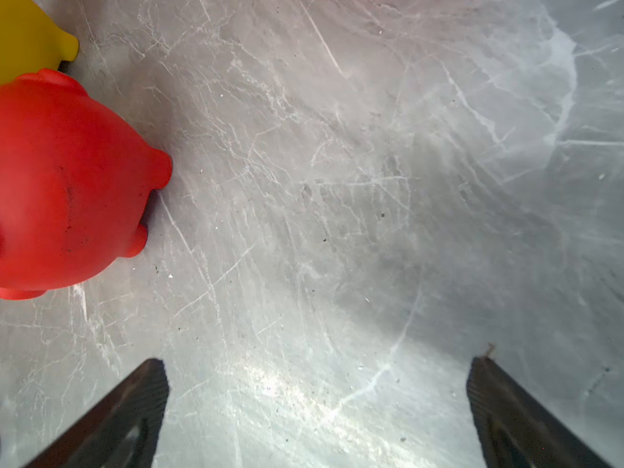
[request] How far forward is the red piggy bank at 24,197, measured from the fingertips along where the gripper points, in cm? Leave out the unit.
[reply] 7.5
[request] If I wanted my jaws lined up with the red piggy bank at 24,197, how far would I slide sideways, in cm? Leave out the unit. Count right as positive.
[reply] -14.4
